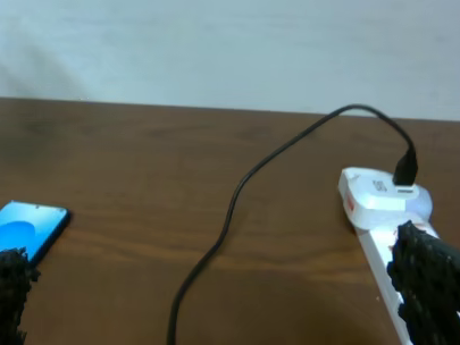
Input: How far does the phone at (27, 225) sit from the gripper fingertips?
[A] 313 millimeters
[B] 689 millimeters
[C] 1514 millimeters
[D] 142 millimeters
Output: [A] 313 millimeters
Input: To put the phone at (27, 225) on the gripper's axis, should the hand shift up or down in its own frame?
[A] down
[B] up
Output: [A] down
